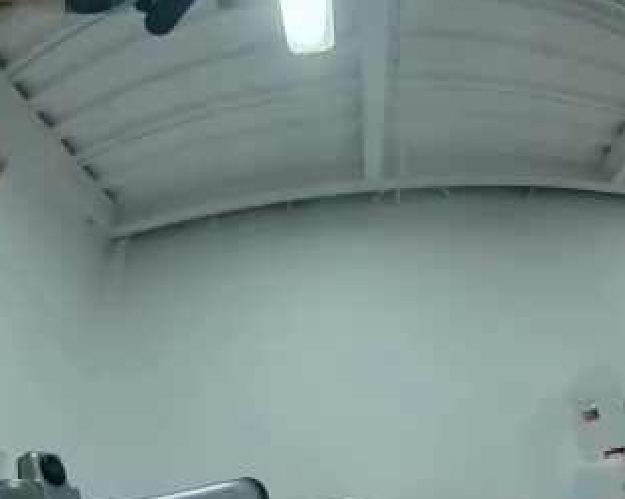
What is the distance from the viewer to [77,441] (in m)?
1.525

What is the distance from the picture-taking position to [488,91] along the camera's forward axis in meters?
1.856

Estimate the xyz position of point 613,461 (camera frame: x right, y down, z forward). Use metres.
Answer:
(1.491, 0.893, 0.842)

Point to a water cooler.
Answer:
(623, 497)

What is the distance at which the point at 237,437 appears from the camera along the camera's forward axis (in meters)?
1.487

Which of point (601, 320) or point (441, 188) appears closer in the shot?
point (601, 320)

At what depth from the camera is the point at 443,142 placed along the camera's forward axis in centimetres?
219.3

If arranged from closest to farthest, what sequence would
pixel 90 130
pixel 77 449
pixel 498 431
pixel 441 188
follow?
pixel 498 431
pixel 77 449
pixel 90 130
pixel 441 188

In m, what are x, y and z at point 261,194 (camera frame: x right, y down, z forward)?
(-0.359, -0.396, 2.293)

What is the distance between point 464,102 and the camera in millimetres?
1933

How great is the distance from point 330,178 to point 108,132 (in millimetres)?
1549

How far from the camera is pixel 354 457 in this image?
1329 millimetres

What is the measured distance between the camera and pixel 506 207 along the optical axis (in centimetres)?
220.8

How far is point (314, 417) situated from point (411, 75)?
81.93 inches

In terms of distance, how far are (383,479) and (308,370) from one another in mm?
746

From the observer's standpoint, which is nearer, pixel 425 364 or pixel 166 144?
pixel 425 364

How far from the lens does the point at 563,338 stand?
1529 millimetres

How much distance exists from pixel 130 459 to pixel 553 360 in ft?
8.987
